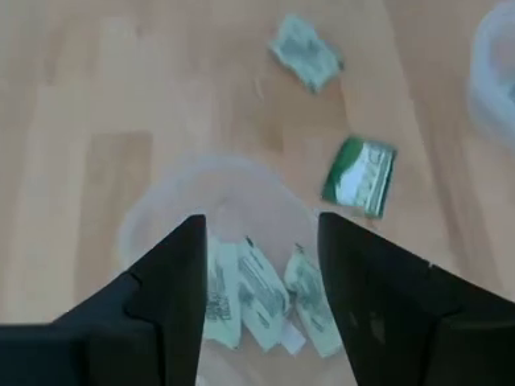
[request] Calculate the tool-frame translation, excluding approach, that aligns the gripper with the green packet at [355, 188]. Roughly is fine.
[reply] Go 8 cm right and 6 cm down.
